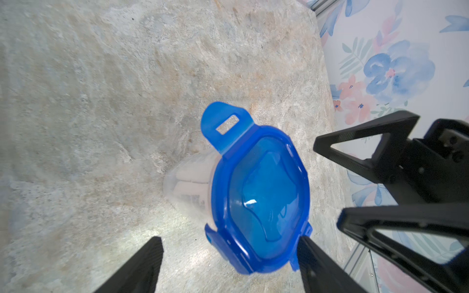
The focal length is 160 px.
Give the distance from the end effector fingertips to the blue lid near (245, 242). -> 0.4 in
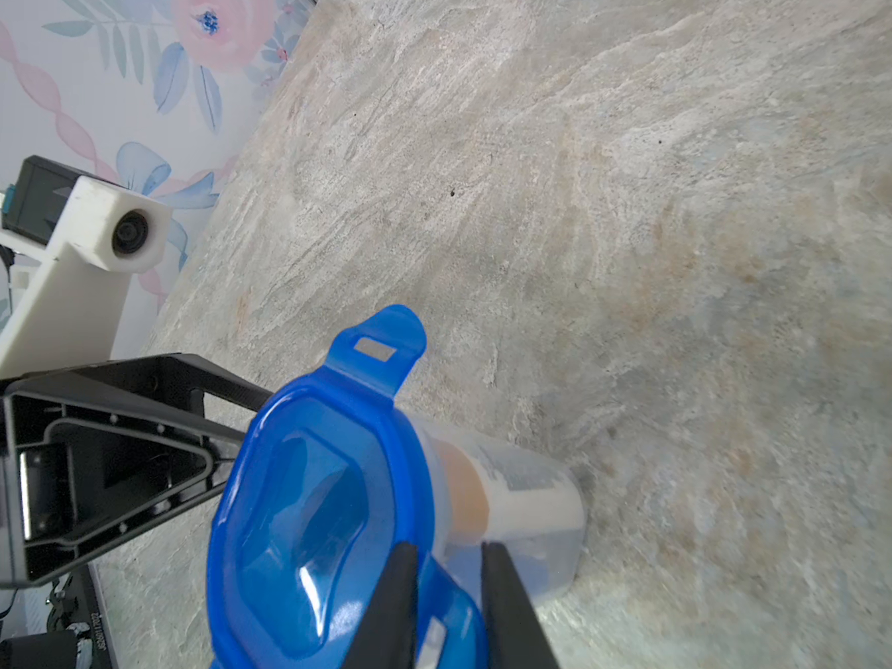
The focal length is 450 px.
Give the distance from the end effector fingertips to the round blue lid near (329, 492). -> 2.0 in
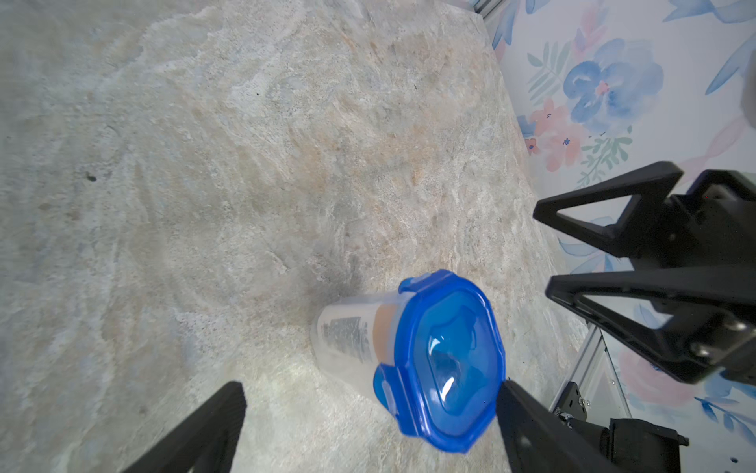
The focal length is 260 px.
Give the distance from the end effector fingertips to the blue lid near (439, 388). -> 2.5 in
